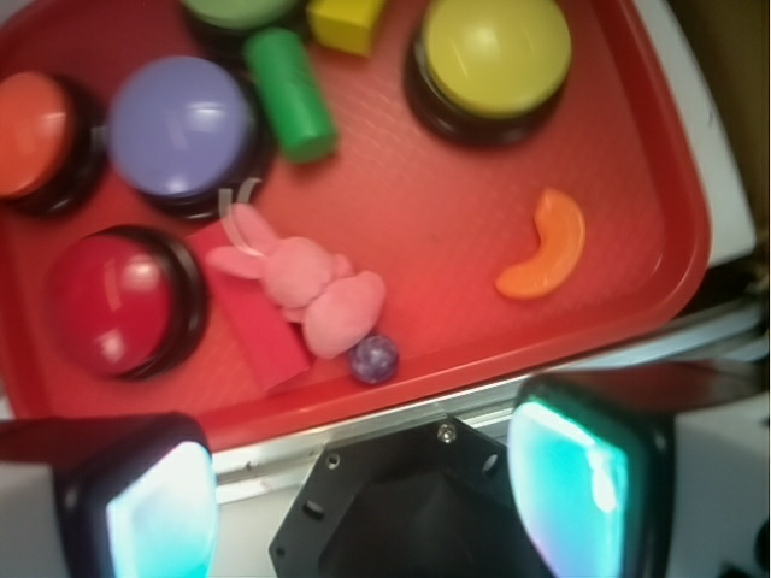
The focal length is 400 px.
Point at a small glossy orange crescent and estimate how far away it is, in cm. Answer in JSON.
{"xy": [545, 247], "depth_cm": 20.7}
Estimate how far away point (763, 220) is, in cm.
21.1
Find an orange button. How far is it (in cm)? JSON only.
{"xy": [30, 135], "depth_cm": 18.6}
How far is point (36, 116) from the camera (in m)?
0.186
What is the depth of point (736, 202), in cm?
21.4
